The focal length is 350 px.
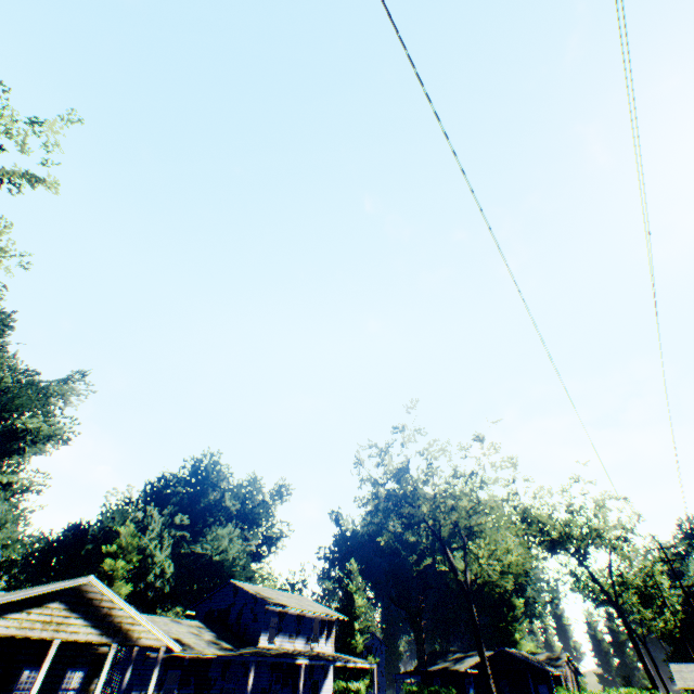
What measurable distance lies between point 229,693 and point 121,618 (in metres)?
16.3

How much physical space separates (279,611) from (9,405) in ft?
122

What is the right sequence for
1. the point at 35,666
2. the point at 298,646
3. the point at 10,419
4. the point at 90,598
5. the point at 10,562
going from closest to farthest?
the point at 90,598 < the point at 35,666 < the point at 298,646 < the point at 10,419 < the point at 10,562

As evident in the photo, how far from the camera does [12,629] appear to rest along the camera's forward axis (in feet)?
45.5

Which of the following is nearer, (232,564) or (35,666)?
(35,666)

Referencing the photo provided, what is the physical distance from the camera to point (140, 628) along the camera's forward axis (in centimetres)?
1719

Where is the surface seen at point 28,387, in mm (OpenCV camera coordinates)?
(-37031, 4731, 40375)

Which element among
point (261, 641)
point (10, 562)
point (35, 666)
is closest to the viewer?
point (35, 666)

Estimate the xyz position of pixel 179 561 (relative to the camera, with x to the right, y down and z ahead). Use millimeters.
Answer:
(-24427, 31226, 50594)

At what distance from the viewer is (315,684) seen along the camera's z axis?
32.1 meters

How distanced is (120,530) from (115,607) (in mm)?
27379

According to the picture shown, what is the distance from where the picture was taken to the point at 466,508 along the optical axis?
104ft

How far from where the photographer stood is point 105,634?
16047mm

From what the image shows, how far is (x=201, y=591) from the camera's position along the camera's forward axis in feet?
145

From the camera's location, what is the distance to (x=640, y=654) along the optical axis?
42.4 metres

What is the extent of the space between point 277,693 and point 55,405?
125 ft

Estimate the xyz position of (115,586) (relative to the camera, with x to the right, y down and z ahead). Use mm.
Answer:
(-23956, 24742, 35906)

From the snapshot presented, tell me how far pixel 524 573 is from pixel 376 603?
107 ft

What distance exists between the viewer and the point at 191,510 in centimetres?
4981

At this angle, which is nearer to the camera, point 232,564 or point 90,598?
point 90,598

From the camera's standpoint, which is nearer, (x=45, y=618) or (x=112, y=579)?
(x=45, y=618)

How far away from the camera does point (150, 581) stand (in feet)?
131

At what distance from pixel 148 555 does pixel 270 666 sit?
2121 cm
